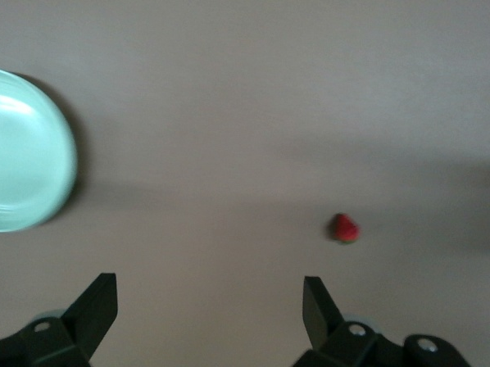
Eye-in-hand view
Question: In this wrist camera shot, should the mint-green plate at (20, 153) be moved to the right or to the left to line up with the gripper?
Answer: Right.

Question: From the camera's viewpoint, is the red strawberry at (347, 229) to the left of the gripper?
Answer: No.

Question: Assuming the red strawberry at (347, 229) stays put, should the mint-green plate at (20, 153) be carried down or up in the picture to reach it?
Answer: Down.

